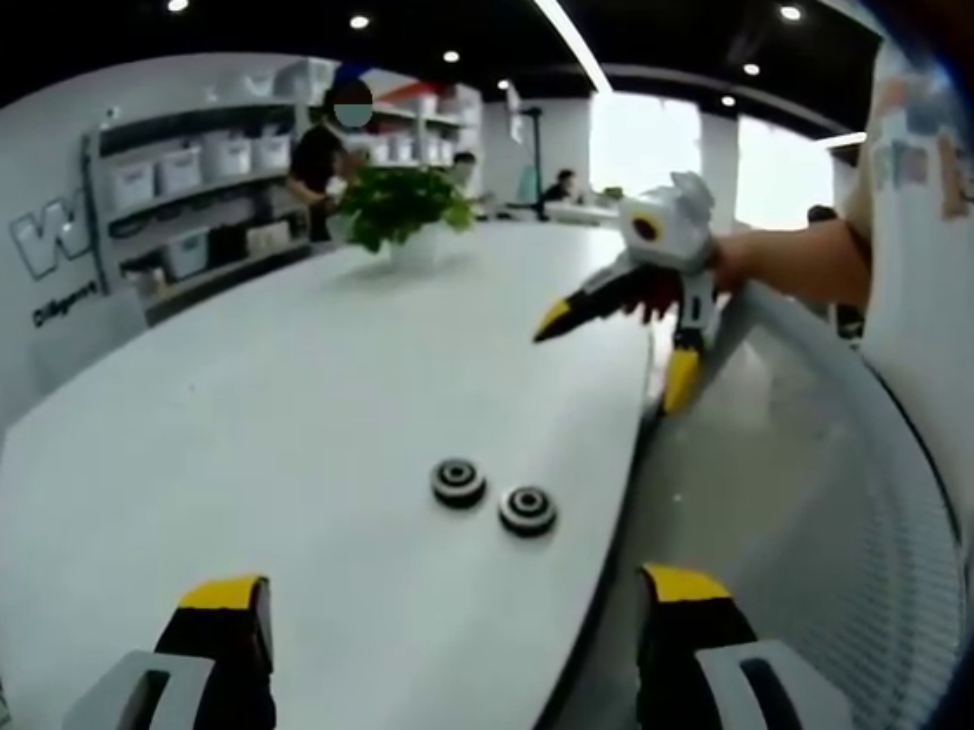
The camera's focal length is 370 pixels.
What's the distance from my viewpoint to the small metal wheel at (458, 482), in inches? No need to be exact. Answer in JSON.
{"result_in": 11}
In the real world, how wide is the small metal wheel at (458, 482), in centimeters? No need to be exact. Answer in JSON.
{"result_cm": 4}
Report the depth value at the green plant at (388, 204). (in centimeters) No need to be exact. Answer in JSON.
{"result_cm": 77}
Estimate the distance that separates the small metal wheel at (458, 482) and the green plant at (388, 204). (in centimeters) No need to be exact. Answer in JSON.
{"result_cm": 74}
